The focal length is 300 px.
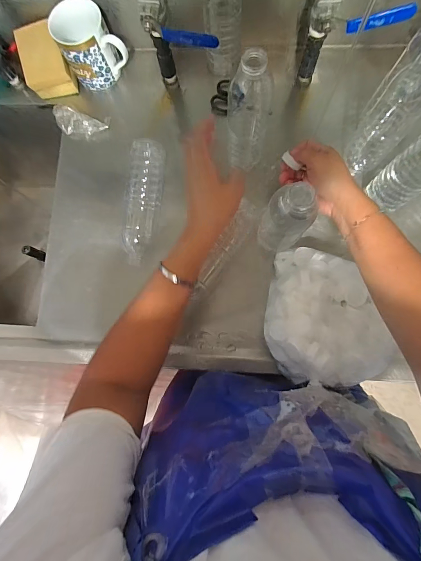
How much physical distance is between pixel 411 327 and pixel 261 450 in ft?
0.719

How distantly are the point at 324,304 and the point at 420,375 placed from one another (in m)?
0.143

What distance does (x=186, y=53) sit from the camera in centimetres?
54.5

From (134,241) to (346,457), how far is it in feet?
1.329

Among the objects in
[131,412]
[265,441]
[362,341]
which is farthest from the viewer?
[362,341]

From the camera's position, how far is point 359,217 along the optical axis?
1.215 feet

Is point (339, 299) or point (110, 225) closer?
point (339, 299)

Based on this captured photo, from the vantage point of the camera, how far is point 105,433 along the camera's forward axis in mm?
258

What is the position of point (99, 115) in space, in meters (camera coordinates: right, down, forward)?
(-0.225, -0.334, 0.603)

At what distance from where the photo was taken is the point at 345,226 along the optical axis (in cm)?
38.9

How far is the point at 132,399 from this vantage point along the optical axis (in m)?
0.333

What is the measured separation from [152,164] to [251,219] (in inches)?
7.69

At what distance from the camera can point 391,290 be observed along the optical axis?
335 millimetres

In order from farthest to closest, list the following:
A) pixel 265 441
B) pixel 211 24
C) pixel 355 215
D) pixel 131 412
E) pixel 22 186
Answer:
pixel 22 186 > pixel 211 24 > pixel 355 215 > pixel 131 412 > pixel 265 441

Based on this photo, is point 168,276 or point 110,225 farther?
point 110,225

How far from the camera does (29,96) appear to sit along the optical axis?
0.610 metres

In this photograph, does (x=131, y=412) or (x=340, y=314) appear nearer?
(x=131, y=412)

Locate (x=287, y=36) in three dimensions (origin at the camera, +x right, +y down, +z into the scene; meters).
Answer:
(0.135, -0.428, 0.523)

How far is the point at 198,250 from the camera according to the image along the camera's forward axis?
360 millimetres

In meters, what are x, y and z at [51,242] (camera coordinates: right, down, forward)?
(-0.286, -0.069, 0.536)

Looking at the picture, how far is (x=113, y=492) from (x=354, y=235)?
36.4 centimetres

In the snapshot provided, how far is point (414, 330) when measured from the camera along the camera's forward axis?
0.319 meters

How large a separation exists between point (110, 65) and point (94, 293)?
1.353 ft
